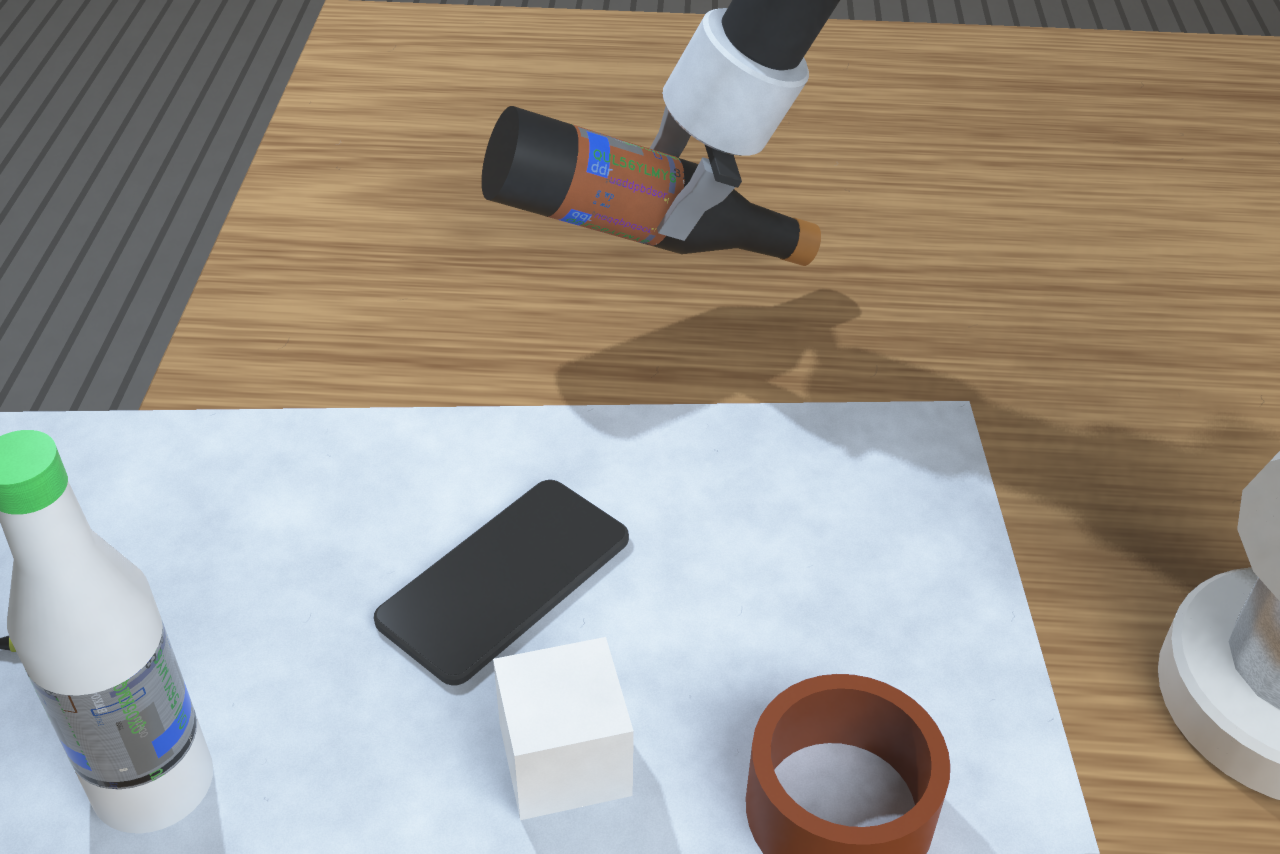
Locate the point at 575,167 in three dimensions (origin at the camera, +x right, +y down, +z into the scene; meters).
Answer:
(-0.040, -0.160, 0.867)

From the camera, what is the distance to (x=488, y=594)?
2.580ft

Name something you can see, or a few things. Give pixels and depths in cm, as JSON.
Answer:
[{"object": "phone", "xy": [500, 581], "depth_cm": 79.3}]

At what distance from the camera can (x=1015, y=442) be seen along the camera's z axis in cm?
89.1

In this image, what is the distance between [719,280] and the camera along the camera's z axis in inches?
39.58

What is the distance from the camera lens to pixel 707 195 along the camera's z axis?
86.6cm

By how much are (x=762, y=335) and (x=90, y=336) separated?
163.0 cm

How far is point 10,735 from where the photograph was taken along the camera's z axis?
72.7cm

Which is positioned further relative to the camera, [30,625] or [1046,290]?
[1046,290]

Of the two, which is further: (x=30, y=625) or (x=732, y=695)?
(x=732, y=695)

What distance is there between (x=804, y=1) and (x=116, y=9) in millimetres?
2644

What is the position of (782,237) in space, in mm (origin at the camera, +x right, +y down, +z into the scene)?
(96, -128, 950)

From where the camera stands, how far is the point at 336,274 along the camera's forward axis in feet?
3.298

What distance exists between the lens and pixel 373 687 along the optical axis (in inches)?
29.55

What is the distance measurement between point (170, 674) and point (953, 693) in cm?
39.8

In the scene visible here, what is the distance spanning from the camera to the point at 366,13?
1280 millimetres

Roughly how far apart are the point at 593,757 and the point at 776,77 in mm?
408

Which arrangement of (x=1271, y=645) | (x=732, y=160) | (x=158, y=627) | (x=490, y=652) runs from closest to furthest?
(x=158, y=627) → (x=1271, y=645) → (x=490, y=652) → (x=732, y=160)
